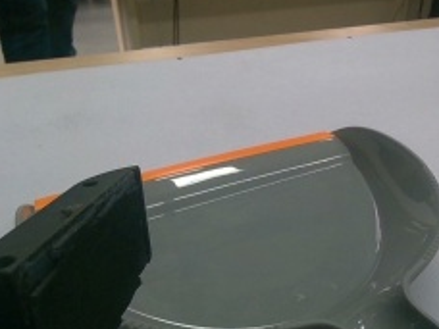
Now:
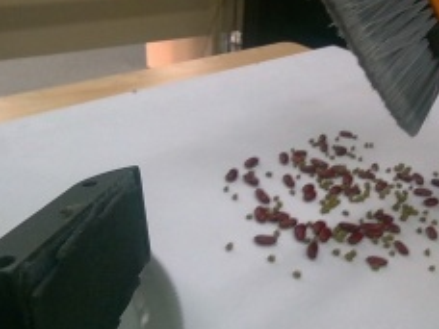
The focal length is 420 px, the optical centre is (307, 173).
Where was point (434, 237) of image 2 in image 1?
out of view
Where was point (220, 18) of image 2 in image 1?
[405, 9]
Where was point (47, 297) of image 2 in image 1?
on the gripper
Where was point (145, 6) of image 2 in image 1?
out of view
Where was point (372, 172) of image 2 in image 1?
out of view
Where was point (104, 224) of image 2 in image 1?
on the gripper
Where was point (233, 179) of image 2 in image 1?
out of view
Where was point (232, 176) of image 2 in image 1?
out of view
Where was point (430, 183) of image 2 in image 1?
out of view
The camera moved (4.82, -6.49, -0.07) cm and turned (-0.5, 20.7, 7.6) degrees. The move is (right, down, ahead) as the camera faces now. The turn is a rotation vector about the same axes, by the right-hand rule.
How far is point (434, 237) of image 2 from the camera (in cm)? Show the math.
Match in image 1: out of view, so can't triangulate
Estimated depth ≈ 32.1 cm
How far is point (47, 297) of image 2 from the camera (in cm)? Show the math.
Match in image 1: it moves with the camera, so can't triangulate
Estimated depth ≈ 5.9 cm
